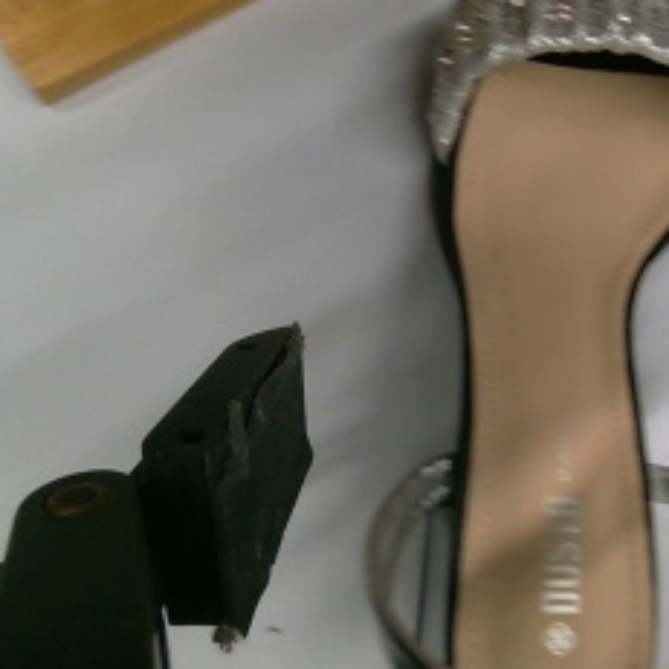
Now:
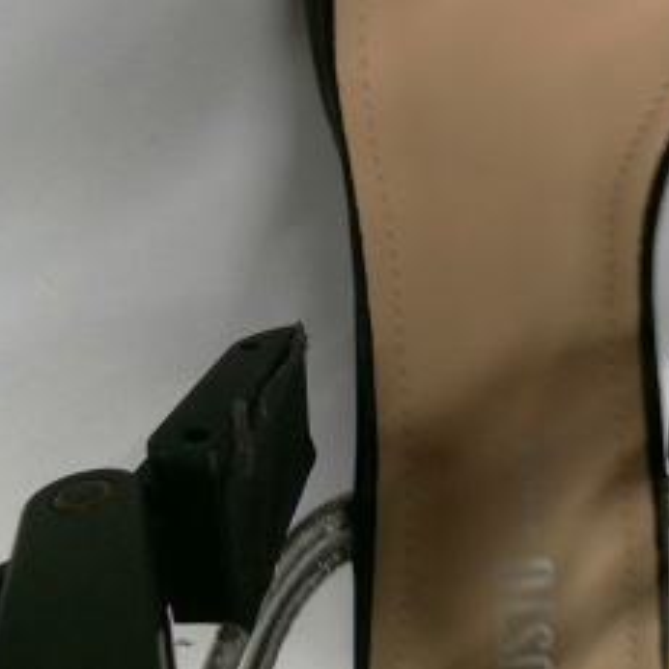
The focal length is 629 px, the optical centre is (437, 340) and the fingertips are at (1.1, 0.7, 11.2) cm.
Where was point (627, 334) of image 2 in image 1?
[617, 368]
